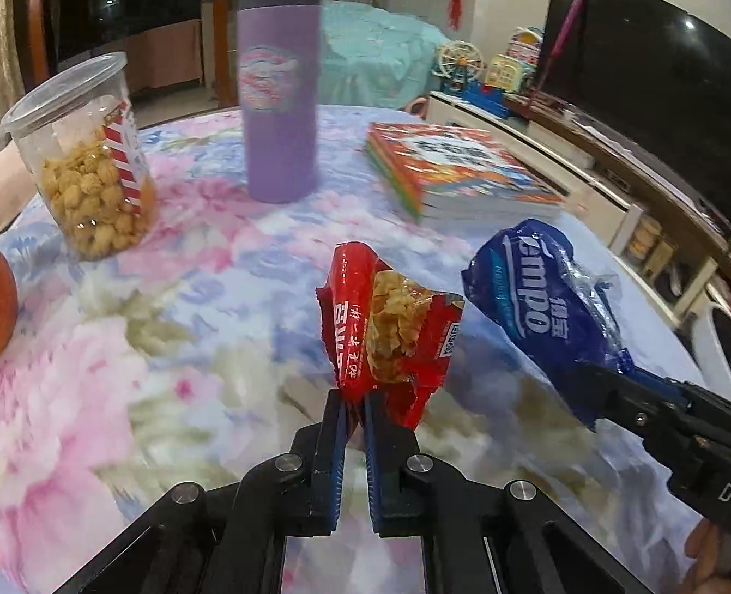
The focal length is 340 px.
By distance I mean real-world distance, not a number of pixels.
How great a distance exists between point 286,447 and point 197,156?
33.2cm

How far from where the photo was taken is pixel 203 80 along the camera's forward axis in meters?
2.528

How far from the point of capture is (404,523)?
59 millimetres

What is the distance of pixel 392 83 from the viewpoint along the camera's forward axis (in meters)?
1.432

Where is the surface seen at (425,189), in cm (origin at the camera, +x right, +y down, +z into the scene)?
(4.5, -8.1, 24.2)

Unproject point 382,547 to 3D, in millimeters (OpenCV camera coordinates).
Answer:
(8, 97, 104)

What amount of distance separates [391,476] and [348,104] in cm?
166.2

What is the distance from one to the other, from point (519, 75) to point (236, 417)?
5.617 ft

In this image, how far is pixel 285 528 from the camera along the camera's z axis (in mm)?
59

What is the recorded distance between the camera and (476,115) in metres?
1.336

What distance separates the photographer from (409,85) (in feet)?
4.838

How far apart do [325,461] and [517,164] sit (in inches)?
14.32

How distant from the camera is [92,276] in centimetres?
19.0

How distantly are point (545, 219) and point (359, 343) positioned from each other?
259mm

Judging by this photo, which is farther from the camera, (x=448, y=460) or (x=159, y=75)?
(x=159, y=75)

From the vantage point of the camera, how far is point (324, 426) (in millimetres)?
87

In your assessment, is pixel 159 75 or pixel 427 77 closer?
pixel 427 77

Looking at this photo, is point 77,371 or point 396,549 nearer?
point 396,549

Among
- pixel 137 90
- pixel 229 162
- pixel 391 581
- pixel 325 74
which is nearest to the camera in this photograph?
pixel 391 581

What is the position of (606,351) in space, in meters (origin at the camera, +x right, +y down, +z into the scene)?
(0.104, 0.022, 0.117)

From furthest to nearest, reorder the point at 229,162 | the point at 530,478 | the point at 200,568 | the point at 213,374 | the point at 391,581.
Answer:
the point at 229,162 → the point at 213,374 → the point at 530,478 → the point at 391,581 → the point at 200,568

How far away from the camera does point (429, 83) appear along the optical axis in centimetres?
149.3

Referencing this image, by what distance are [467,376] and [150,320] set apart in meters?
0.183
